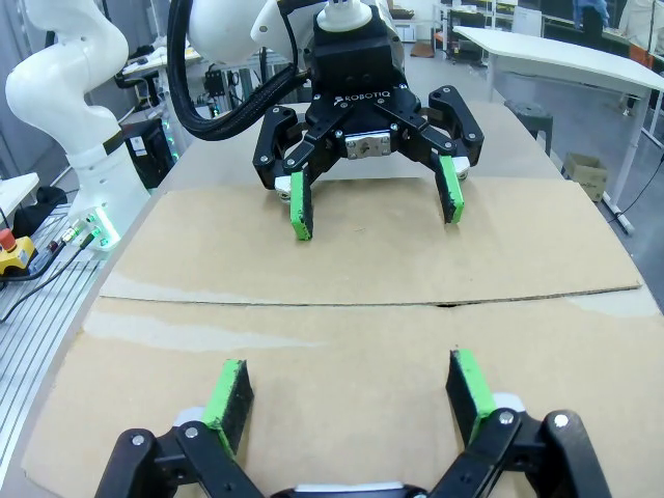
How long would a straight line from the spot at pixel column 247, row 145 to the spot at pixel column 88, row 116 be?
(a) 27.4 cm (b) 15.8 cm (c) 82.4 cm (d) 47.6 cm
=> a
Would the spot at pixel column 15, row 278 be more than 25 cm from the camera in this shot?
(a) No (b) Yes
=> b
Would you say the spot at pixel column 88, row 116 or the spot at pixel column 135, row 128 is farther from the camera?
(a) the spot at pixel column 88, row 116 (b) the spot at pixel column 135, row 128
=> b
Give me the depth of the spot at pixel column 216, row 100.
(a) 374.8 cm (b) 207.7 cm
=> b
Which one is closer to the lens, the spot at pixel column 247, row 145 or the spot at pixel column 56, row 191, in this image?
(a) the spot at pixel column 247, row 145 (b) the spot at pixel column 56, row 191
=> a
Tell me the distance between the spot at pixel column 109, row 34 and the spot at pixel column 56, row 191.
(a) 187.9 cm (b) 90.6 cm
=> b
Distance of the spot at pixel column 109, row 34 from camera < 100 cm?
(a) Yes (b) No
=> a
